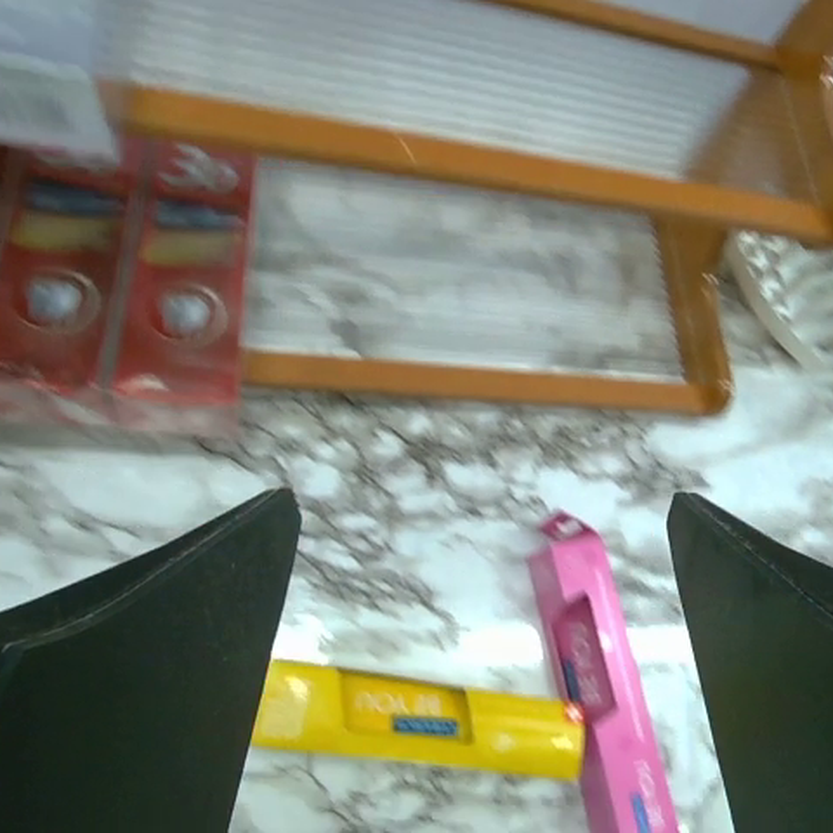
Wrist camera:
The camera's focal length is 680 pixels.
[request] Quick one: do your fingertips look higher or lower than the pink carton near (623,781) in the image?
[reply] Higher
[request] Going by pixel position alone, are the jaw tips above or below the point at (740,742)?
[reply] Above
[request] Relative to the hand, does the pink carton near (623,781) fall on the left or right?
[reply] Right
